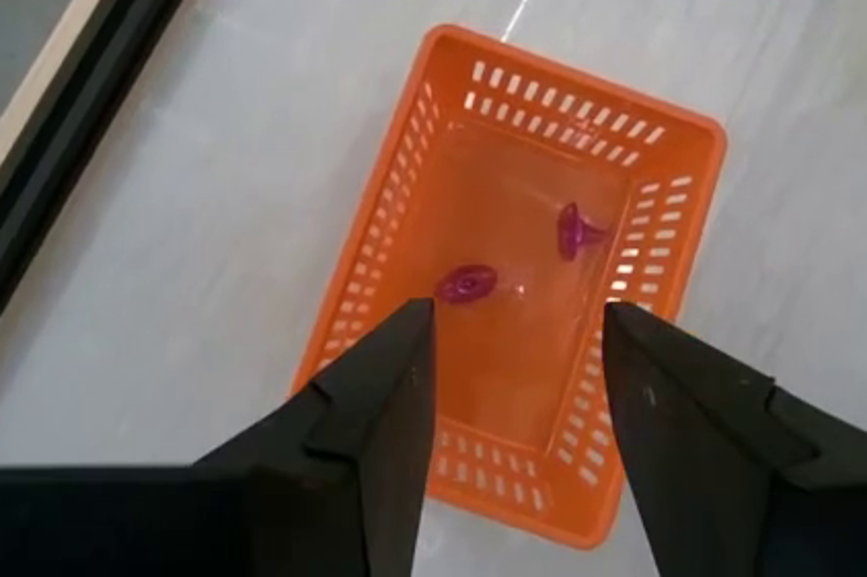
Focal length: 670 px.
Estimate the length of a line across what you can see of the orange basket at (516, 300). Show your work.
Real span ≈ 15.1 cm
Opposite edges: (436, 498), (589, 77)
Apparent span = sqrt((589 - 436)^2 + (498 - 77)^2) = 448 px
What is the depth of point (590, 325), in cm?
27.6
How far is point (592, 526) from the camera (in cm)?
21.6
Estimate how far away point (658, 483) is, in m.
0.084
